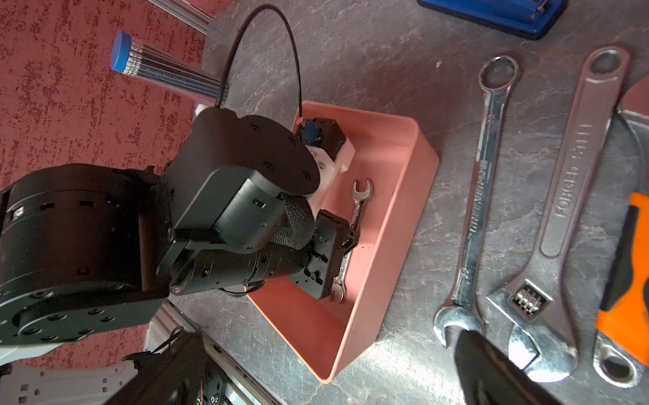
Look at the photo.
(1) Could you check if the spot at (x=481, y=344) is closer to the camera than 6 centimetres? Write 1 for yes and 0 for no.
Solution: 0
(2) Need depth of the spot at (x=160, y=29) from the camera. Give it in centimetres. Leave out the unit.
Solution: 70.6
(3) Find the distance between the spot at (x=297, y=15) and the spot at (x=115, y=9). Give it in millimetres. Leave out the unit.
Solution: 488
